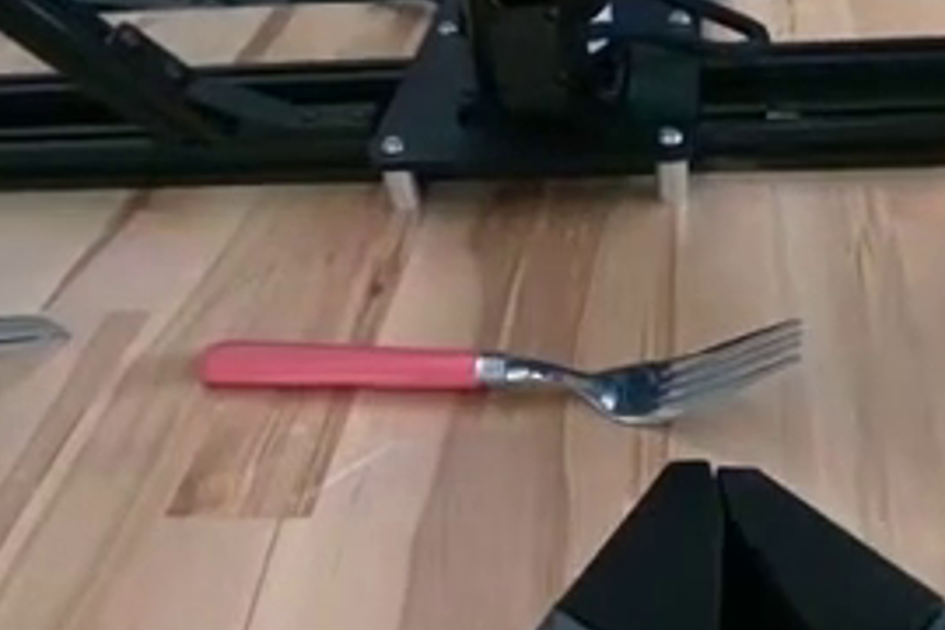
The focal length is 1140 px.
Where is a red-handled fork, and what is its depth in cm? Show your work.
Pixel: (649, 393)
Edge pixels: (296, 388), (782, 370)
Size in pixels = √((782 - 296)² + (388 - 370)²) = 486 px
Actual size ≈ 15.5 cm
Distance = focal length · actual size / size in pixels = 1140 · 15.5 / 486 = 36.4 cm
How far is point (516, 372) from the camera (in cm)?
35.2
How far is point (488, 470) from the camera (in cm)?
32.8
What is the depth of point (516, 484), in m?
0.324
